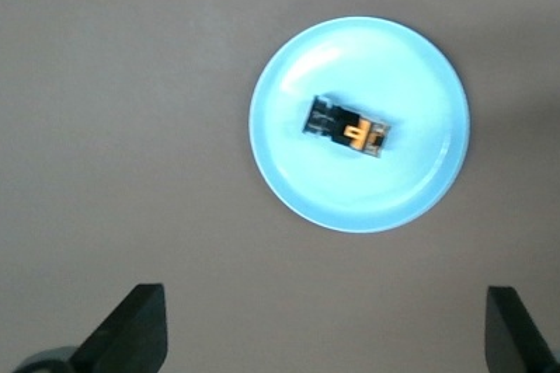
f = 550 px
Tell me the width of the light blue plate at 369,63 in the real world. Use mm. 186
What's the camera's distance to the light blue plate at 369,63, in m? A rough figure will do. 0.47
